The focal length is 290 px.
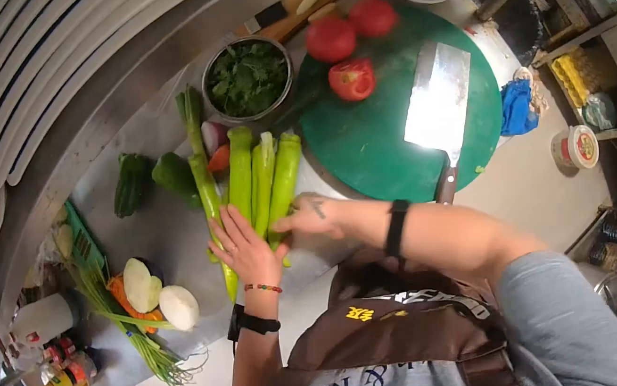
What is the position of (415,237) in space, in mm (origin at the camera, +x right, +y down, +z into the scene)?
(120, 50, 308)

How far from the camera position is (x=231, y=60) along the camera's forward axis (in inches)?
20.18

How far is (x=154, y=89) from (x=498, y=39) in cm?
82.2

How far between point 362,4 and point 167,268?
708 millimetres

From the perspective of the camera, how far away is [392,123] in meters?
0.505

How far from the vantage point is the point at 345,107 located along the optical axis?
51.6 cm

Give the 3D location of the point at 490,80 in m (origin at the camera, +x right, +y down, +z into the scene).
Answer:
(0.364, -0.239, 0.479)

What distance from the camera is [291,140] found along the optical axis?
533mm

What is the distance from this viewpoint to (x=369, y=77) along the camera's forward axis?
0.476 m

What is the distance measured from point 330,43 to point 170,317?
64.8 cm

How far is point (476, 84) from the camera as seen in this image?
1.576 ft

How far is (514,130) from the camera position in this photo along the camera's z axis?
1.691ft

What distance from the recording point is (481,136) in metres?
0.488

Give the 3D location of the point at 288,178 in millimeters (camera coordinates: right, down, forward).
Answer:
(-35, -26, 513)

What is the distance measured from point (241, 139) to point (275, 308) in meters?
0.289

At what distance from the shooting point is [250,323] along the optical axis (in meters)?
0.430
